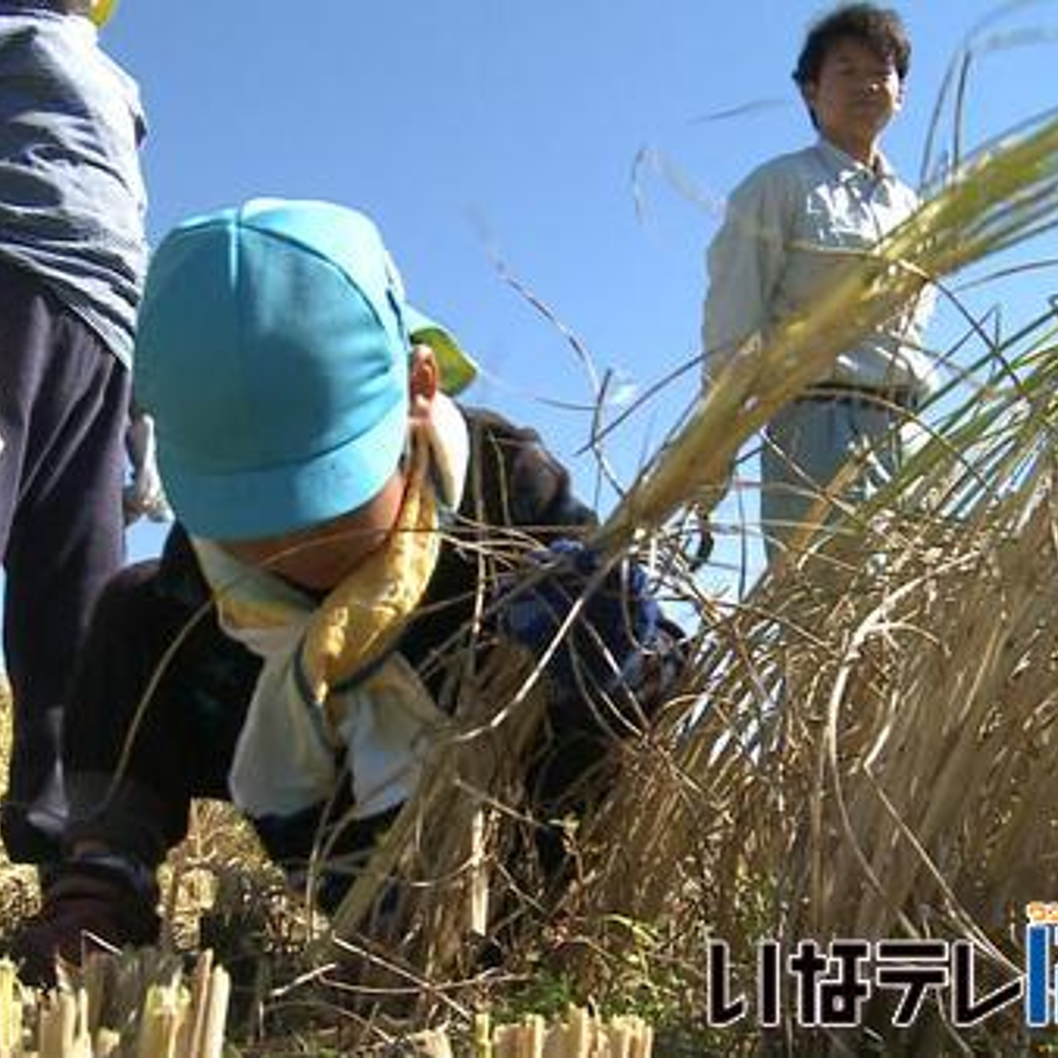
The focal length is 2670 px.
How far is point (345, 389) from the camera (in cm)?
223.5
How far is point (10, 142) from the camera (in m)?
2.652
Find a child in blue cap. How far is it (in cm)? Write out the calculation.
Pixel: (308, 571)
Opposite edges: (151, 940), (377, 233)
Size in pixels = sqrt((377 - 151)^2 + (940 - 233)^2) = 742 px
Physical size ≈ 64.3 cm
Distance from the camera = focal length * physical size / size in pixels = 2670 * 64.3 / 742 = 231.4 cm
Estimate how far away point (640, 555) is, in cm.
213.2
